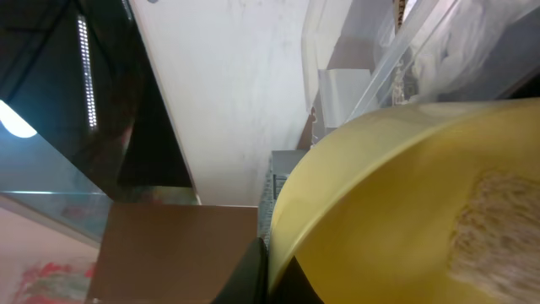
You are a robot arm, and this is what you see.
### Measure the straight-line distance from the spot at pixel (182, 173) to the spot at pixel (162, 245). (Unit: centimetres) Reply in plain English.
The segment joining the spot at pixel (182, 173) and the spot at pixel (162, 245) has a length of 37.5 centimetres.

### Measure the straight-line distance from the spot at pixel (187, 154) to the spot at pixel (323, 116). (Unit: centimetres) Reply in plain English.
The segment joining the spot at pixel (187, 154) and the spot at pixel (323, 116) has a length of 71.3 centimetres.

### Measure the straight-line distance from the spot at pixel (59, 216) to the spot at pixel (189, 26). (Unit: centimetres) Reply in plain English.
The segment joining the spot at pixel (59, 216) and the spot at pixel (189, 26) has a length of 169.3 centimetres.

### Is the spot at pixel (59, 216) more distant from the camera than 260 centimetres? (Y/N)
N

